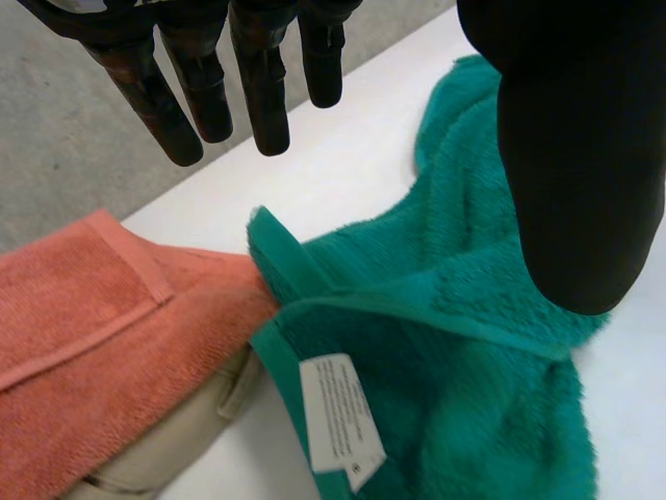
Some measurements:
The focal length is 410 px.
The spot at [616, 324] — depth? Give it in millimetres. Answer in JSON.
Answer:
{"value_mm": 300}
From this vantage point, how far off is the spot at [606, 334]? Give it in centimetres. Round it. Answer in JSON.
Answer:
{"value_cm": 30}
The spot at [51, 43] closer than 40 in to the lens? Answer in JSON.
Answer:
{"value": true}
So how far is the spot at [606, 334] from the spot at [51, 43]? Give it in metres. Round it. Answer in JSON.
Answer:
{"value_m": 0.61}
